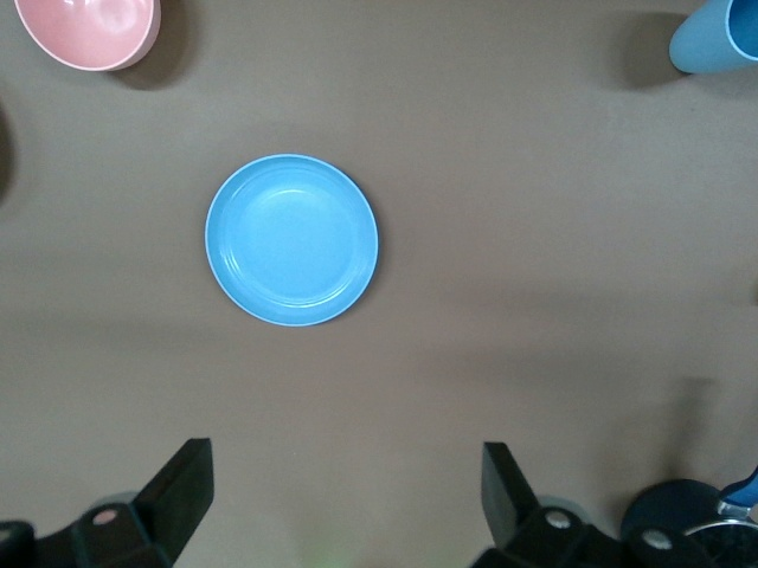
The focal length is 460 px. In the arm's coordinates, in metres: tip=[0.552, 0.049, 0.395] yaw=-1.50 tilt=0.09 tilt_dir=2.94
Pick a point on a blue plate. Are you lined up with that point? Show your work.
Blue plate: pixel (290, 227)
Spot straight below the gripper: (377, 268)
Offset right in the image ≈ -0.101 m
Offset up in the image ≈ 0.050 m
Image right, in the arm's axes = (cos(yaw), sin(yaw)) = (cos(-1.50), sin(-1.50)) = (0.071, -0.997)
Image up, in the arm's axes = (-sin(yaw), cos(yaw)) = (0.997, 0.071)
Move = offset right * image right + offset up * image up = -0.101 * (0.071, -0.997) + 0.050 * (0.997, 0.071) = (0.043, 0.104) m
New position = tip + move = (0.552, 0.049) + (0.043, 0.104) = (0.595, 0.153) m
Length of the move = sqrt(0.043^2 + 0.104^2) = 0.113 m
Lined up (within 0.02 m)? 0.113 >= 0.02, so no
